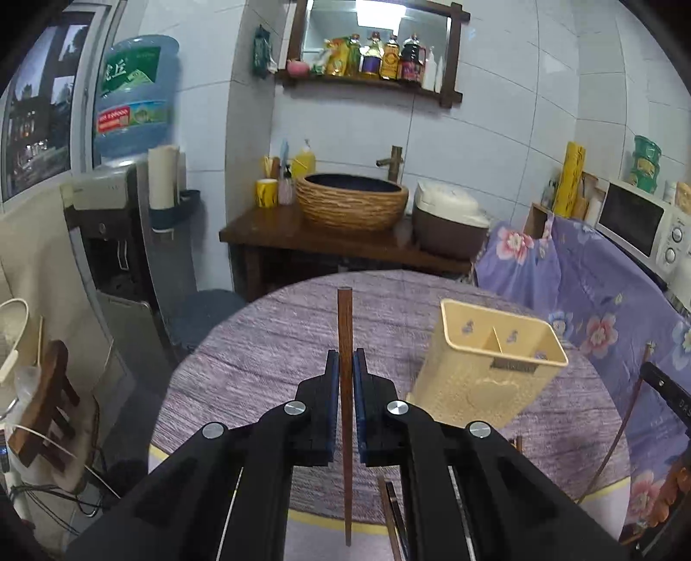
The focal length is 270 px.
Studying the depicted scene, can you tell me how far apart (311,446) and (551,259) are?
40.02 inches

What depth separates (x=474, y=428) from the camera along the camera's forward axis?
0.063m

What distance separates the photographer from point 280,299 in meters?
0.479

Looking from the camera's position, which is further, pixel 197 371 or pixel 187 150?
pixel 187 150

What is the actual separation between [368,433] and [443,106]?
119.6 cm

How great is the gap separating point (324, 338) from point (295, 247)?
0.420 metres

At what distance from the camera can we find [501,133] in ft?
2.904

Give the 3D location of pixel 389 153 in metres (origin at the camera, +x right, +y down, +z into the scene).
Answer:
(0.185, -0.575, 1.007)

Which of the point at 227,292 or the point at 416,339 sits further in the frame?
the point at 227,292

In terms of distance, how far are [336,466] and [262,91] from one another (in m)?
1.132

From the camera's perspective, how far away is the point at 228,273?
0.899 meters

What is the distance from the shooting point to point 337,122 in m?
0.947

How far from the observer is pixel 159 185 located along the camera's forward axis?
1.703 feet

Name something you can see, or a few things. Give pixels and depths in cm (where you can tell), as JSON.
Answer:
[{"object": "woven basin", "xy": [350, 201], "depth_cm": 71.0}, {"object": "round table", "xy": [277, 346], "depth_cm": 38.0}, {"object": "water dispenser", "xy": [124, 207]}, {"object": "wooden counter", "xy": [328, 241], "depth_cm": 74.6}, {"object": "rice cooker", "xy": [449, 220], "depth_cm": 65.6}, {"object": "brown wooden chopstick", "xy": [344, 327]}]

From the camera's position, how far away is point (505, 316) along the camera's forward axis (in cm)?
24.9

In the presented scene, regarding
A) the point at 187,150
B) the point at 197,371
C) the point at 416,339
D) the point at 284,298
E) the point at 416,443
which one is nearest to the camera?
the point at 416,443

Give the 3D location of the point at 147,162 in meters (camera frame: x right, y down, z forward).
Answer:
(-0.520, -0.332, 0.486)

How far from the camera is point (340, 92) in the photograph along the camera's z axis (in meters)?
0.874
